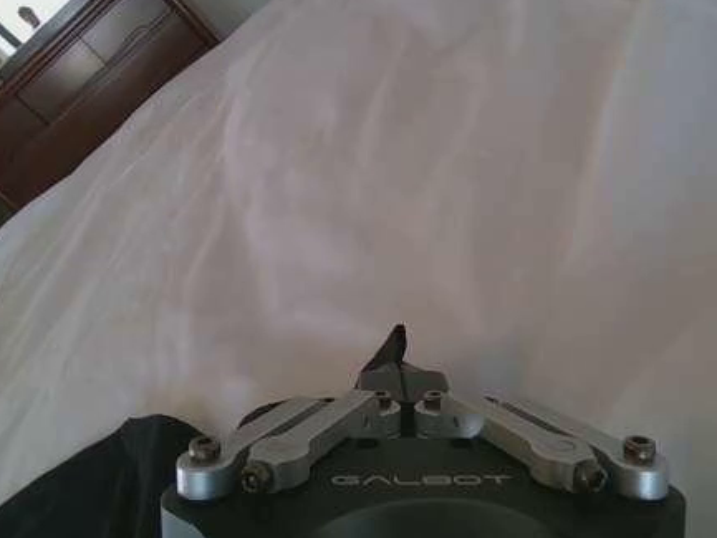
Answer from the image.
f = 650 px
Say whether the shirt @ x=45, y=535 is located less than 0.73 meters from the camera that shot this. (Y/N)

Y.

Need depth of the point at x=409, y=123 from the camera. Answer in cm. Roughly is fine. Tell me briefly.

Looking through the camera, the point at x=409, y=123 is about 38 centimeters away.

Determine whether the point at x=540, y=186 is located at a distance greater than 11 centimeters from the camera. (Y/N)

Y.

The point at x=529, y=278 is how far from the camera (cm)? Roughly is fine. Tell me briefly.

The distance between the lens and the point at x=529, y=278 is 24 centimeters.

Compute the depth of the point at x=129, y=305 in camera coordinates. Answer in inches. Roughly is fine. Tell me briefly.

The camera sees the point at x=129, y=305 at a depth of 19 inches.

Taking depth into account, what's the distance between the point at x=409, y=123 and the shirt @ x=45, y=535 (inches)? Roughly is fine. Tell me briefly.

The point at x=409, y=123 and the shirt @ x=45, y=535 are 11 inches apart.

